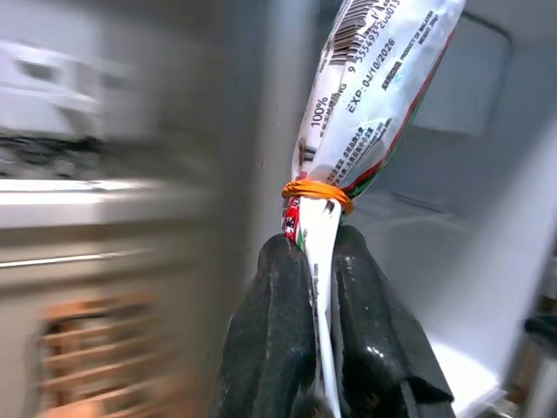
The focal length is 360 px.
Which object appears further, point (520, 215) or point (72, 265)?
point (72, 265)

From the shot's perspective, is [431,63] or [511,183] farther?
[511,183]

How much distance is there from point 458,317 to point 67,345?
0.565 m

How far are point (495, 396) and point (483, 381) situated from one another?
0.074 feet

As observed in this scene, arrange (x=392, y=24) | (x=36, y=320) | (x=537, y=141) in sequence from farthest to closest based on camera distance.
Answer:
(x=36, y=320), (x=537, y=141), (x=392, y=24)

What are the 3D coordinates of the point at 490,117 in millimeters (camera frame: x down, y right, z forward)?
(-116, 264, 444)

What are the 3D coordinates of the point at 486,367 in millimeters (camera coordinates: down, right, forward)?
(205, 269, 462)

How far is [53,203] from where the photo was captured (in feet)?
1.648

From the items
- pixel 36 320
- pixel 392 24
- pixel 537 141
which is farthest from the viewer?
pixel 36 320

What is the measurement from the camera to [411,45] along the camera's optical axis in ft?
0.288

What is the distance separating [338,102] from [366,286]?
4.6 centimetres

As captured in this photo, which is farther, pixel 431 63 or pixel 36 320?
pixel 36 320

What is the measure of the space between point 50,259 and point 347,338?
57.3 cm

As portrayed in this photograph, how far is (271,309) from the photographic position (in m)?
0.064

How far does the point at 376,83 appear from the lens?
8.7cm

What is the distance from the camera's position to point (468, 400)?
43.6 centimetres

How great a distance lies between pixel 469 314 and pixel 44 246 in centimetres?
60.0

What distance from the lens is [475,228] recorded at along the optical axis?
465 mm

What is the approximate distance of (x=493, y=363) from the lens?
45.6 cm

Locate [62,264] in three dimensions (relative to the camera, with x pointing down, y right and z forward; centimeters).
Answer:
(8.0, -32.5, 52.4)

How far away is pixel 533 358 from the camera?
1.400ft

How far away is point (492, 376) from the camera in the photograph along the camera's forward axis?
1.502 ft
